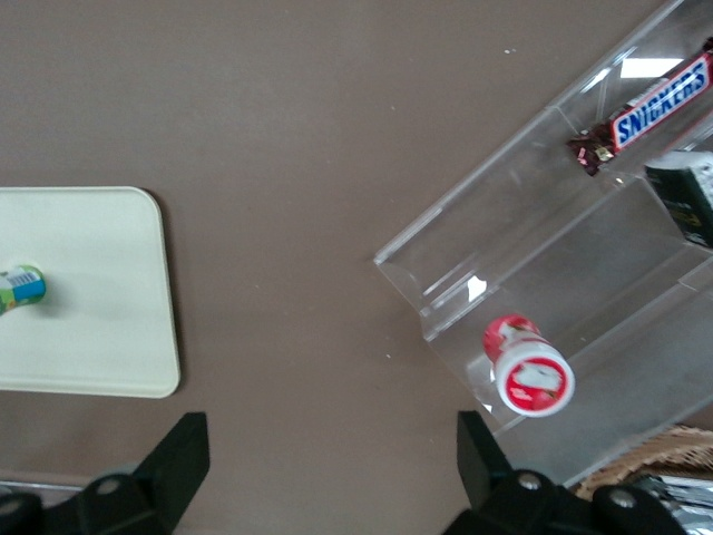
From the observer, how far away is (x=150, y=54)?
45.9cm

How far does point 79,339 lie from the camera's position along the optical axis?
1.798 ft

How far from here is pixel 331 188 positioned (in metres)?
0.47

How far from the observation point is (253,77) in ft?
1.49

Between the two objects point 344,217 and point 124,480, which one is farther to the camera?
point 344,217

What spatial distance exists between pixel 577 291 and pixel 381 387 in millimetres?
248

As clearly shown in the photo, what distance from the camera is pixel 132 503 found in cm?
9.0

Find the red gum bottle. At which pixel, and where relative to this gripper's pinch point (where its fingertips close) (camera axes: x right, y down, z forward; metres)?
(526, 366), offset (0.131, 0.019, 0.160)

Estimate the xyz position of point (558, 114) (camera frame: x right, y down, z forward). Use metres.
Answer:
(0.198, -0.155, 0.428)

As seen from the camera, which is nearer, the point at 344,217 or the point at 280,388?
the point at 344,217

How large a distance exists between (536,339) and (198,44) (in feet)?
1.45

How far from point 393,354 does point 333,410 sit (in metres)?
0.11

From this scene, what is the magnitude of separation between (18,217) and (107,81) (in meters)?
0.20

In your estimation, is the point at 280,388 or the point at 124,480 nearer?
the point at 124,480

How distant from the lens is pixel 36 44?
1.543ft

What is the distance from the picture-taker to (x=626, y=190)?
43.5 centimetres

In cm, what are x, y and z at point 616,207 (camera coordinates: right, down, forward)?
(26.4, -6.3, 44.2)

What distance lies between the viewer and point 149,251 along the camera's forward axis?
0.51 meters
